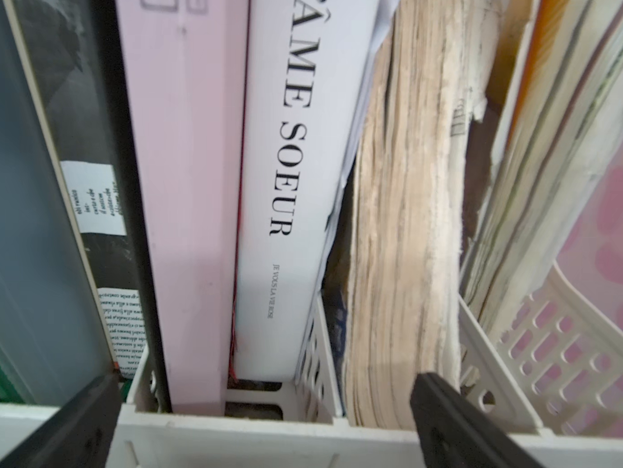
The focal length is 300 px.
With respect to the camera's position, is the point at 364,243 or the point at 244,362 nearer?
the point at 364,243

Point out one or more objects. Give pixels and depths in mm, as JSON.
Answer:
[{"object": "white file organiser", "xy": [253, 445], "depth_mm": 118}]

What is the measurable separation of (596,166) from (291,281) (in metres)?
0.147

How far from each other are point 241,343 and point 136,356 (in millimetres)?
69

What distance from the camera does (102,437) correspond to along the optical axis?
0.082 meters

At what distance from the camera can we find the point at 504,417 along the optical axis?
0.154 meters

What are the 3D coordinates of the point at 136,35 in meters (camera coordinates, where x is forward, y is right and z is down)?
(0.054, -0.035, -0.037)

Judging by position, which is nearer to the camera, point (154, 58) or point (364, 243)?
point (154, 58)

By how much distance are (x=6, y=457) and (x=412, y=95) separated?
15.8 cm

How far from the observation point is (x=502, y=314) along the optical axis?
200 mm

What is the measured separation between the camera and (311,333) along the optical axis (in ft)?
0.562

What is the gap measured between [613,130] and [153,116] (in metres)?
0.186

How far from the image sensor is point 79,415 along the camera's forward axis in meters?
0.072

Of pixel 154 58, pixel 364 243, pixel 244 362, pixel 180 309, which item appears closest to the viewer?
pixel 154 58

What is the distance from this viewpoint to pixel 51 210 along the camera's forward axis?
4.66 inches

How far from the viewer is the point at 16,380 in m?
0.106

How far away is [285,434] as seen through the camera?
11.4 centimetres

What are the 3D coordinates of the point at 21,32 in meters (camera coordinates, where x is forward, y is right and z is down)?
(0.085, -0.098, -0.064)
